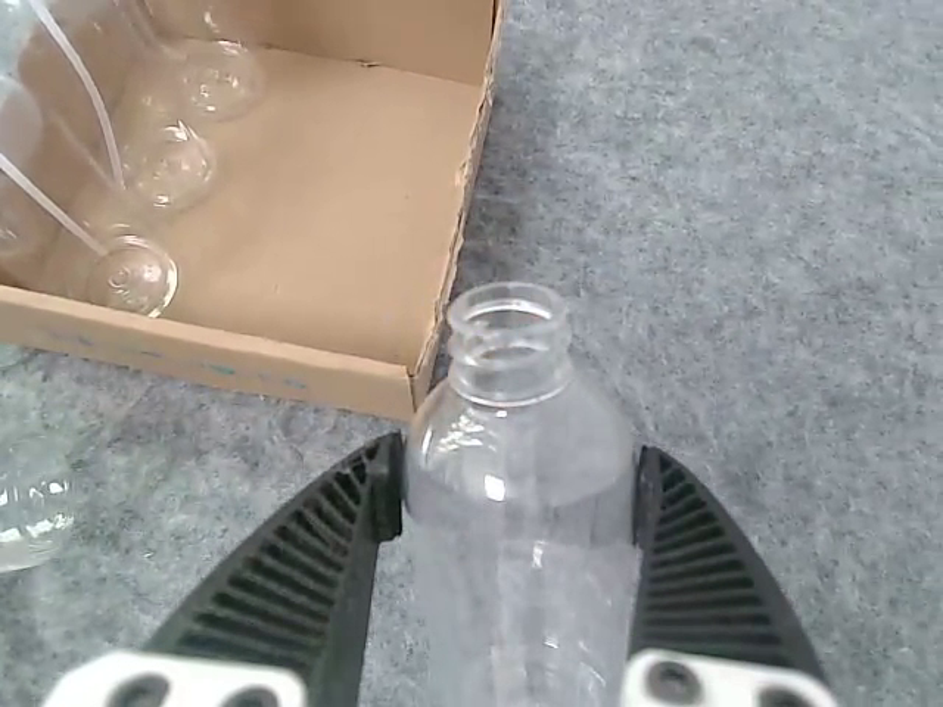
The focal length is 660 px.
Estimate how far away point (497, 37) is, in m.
0.256
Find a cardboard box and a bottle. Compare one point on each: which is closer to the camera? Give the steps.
Cardboard box: pixel (316, 258), depth: about 27.8 cm
Bottle: pixel (522, 452), depth: about 12.9 cm
Depths: 12.9 < 27.8
Closer: bottle
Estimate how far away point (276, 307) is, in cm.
26.8
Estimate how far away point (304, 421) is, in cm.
24.8
